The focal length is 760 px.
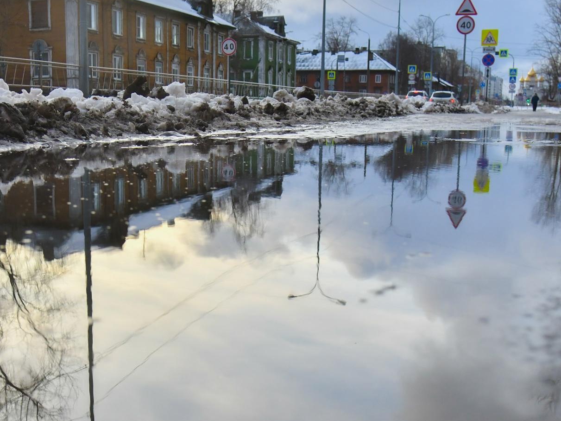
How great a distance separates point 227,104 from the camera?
23774 millimetres

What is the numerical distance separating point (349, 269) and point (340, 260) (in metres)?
0.27

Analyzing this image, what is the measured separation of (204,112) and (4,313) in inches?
721

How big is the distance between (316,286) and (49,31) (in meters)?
49.1

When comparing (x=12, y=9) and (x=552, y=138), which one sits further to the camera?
(x=12, y=9)

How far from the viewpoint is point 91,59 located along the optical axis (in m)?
49.7

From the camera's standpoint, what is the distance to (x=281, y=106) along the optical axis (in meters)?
28.1

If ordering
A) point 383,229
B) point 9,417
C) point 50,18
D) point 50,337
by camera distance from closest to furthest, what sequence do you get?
point 9,417 → point 50,337 → point 383,229 → point 50,18

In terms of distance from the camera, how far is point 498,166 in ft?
40.3

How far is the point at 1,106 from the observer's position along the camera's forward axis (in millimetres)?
14873

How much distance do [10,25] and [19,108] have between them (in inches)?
1501

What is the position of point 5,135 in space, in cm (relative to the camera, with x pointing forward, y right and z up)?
(1466, -540, 148)

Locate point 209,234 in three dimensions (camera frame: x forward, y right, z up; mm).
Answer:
(6101, -580, -194)

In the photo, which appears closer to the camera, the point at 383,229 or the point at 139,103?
the point at 383,229

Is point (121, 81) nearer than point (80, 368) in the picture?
No

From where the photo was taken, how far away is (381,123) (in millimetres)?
30933

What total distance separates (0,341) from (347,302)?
5.97 feet

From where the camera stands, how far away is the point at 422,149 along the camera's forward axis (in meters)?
15.6

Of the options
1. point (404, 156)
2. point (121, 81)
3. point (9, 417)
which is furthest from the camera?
point (121, 81)

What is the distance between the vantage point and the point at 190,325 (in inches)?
148

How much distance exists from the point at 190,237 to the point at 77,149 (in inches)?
346

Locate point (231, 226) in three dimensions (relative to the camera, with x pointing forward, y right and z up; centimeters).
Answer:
(648, -42, -14)

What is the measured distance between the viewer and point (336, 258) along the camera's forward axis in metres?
5.23
